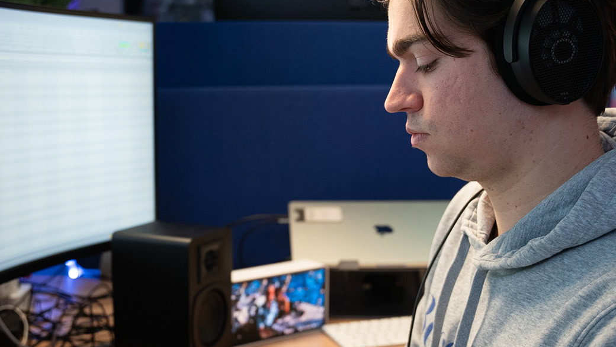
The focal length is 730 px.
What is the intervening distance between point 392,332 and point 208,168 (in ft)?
1.85

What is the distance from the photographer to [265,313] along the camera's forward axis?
127cm

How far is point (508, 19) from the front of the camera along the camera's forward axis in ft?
2.34

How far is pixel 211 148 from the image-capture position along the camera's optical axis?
5.25ft

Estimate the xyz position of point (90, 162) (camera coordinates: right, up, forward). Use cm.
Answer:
(-37, 2, 121)

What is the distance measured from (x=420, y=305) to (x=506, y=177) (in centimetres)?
31

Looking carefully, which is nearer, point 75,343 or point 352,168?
point 75,343

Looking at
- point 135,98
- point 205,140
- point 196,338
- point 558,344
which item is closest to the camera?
point 558,344

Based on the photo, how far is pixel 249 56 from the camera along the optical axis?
1.66 metres

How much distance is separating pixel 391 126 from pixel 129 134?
589 millimetres

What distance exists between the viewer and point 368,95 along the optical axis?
1632 millimetres

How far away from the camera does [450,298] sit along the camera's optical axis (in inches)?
36.1

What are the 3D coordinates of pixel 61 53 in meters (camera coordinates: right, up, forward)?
(-0.38, 0.19, 1.12)

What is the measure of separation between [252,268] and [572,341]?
2.66 ft

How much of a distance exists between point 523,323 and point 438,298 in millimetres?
231

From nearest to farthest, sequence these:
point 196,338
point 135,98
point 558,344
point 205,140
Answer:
point 558,344
point 196,338
point 135,98
point 205,140

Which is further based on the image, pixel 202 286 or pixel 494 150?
pixel 202 286

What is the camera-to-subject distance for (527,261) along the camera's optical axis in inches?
28.7

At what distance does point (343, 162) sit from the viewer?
1634 mm

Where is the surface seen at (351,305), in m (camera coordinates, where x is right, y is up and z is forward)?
(0.08, -0.25, 1.38)

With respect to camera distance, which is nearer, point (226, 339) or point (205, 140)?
point (226, 339)

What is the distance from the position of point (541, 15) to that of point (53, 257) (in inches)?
31.3

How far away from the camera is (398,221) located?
1.47 meters
